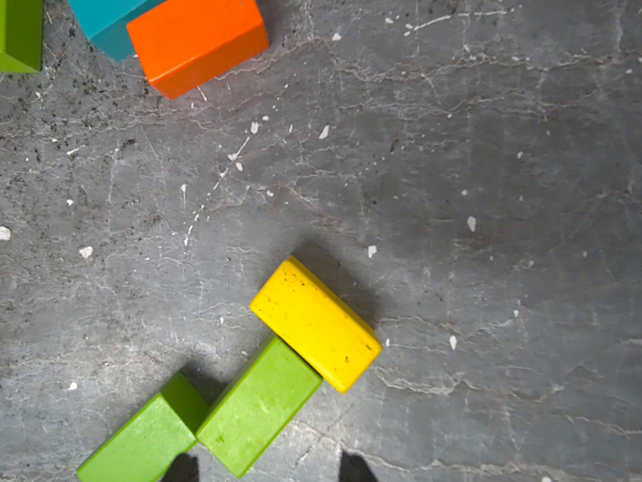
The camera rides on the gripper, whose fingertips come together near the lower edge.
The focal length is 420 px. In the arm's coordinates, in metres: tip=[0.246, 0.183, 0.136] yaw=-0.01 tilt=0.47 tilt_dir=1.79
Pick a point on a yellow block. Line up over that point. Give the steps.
Yellow block: pixel (301, 309)
Going straight down, the gripper lands at: (303, 350)
Error right in the picture ≈ -0.001 m
Error up in the picture ≈ 0.018 m
Picture right, in the arm's axes = (cos(yaw), sin(yaw)) = (cos(-0.01), sin(-0.01)) = (1.000, -0.010)
Picture up, in the arm's axes = (-sin(yaw), cos(yaw)) = (0.010, 1.000)
Move = error right × picture right + error up × picture up = -0.001 × (1.000, -0.010) + 0.018 × (0.010, 1.000) = (-0.001, 0.018) m
New position = tip + move = (0.246, 0.183) + (-0.001, 0.018) = (0.245, 0.201) m
Length of the move = √((-0.001)² + 0.018²) = 0.018 m
Lined up before the move (within 0.02 m)? 0.018 < 0.02, so yes
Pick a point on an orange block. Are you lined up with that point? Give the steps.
Orange block: pixel (202, 32)
Going straight down, the gripper lands at: (303, 350)
Error right in the picture ≈ -0.047 m
Error up in the picture ≈ 0.136 m
Picture right, in the arm's axes = (cos(yaw), sin(yaw)) = (cos(-0.01), sin(-0.01)) = (1.000, -0.010)
Picture up, in the arm's axes = (-sin(yaw), cos(yaw)) = (0.010, 1.000)
Move = error right × picture right + error up × picture up = -0.047 × (1.000, -0.010) + 0.136 × (0.010, 1.000) = (-0.046, 0.136) m
New position = tip + move = (0.246, 0.183) + (-0.046, 0.136) = (0.200, 0.319) m
Length of the move = √((-0.046)² + 0.136²) = 0.144 m
Lined up (within 0.02 m)? 0.144 ≥ 0.02, so no
